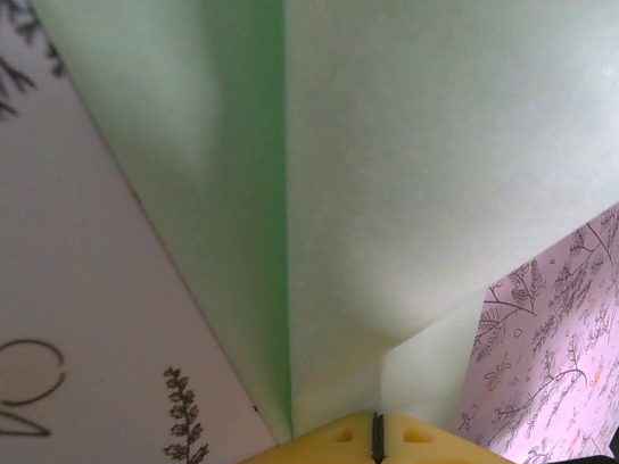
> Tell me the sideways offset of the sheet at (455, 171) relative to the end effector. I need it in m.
right by 0.013 m
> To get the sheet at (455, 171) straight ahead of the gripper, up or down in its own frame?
up
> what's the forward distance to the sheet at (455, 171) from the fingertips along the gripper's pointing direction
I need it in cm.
0.6 cm
